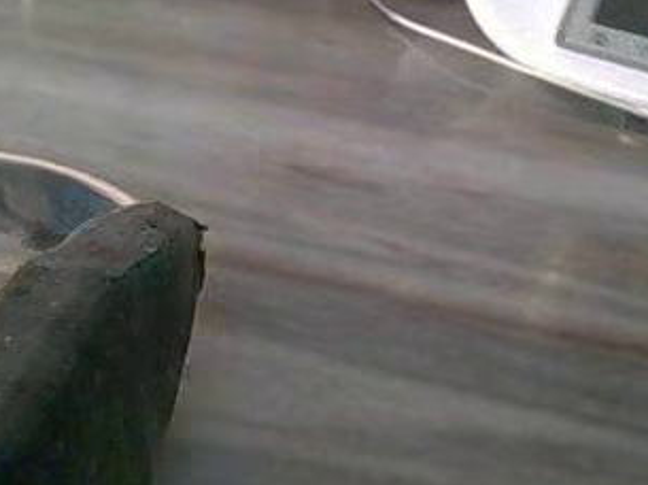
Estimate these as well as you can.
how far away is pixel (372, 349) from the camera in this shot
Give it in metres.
0.278 m
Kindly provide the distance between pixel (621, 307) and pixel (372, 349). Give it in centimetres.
9.9 cm
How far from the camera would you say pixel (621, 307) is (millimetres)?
311 mm
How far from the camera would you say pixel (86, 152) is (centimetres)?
36.4 cm
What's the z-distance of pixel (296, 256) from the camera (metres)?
0.319 m
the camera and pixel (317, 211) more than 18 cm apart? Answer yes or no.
yes
